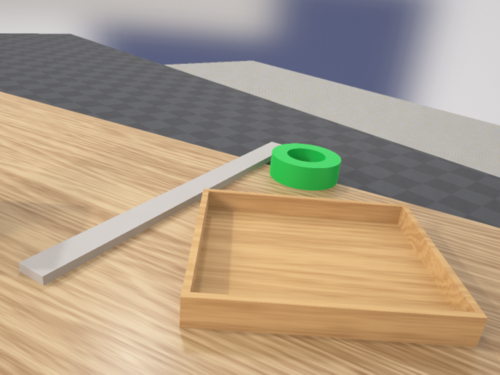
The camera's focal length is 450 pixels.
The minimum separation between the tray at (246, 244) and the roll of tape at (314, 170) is 2 in.
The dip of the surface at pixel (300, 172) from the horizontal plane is 90°.
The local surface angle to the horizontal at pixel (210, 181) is 0°.
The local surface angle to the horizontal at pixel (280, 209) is 90°.
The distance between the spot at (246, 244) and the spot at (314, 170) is 4 in.
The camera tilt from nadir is 66°.
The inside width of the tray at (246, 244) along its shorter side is 4 in.
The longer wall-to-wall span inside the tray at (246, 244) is 5 in.
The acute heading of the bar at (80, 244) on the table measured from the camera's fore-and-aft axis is 29°.
